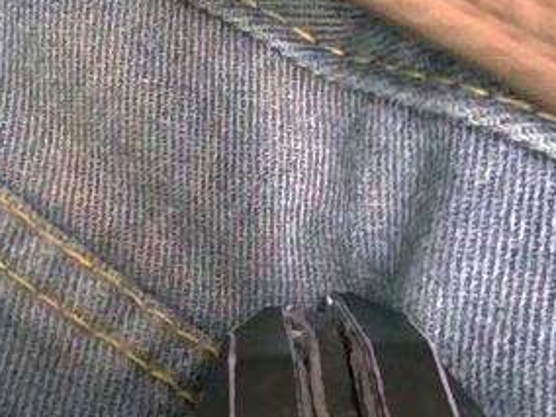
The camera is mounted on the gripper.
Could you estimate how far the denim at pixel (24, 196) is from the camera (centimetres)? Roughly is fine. The denim at pixel (24, 196) sits about 9 cm away.
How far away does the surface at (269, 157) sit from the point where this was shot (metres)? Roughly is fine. It's 0.10 m away.
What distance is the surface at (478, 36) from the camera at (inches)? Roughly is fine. Estimated at 4 in.
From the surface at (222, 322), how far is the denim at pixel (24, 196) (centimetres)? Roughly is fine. Estimated: 3 cm.
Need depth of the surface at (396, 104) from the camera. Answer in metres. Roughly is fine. 0.10 m, roughly.
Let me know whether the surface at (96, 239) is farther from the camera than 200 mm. no
